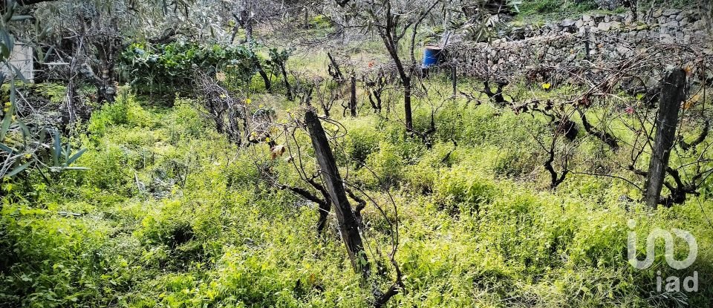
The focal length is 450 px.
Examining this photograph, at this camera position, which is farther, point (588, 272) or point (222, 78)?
point (222, 78)

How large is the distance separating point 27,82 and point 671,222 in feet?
14.5

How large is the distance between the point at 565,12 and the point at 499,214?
448 inches

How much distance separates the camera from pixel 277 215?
4164 millimetres

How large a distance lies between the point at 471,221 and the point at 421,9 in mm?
3482

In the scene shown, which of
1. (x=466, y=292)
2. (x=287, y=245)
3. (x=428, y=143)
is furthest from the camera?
(x=428, y=143)

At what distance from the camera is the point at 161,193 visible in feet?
15.8

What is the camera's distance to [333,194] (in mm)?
3223

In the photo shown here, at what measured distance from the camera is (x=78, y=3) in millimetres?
5020

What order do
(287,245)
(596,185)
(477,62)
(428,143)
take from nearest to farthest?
1. (287,245)
2. (596,185)
3. (428,143)
4. (477,62)

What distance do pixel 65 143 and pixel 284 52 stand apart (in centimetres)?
512

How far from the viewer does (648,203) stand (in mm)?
3988

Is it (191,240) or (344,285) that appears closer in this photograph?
(344,285)

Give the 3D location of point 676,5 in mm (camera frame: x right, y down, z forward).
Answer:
(7289, -3386, 10148)

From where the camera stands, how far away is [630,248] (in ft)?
10.9

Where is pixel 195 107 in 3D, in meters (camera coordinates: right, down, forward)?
(-2.62, -0.76, 7.26)

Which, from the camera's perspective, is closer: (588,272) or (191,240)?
(588,272)

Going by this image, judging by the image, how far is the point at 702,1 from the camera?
4.70m

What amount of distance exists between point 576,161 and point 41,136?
5.07 meters

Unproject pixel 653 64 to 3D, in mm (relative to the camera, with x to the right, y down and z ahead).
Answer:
(2407, -727, 3602)

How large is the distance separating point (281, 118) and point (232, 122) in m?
1.32

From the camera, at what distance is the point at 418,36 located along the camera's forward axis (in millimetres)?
13539

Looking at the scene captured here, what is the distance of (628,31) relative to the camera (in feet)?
29.7
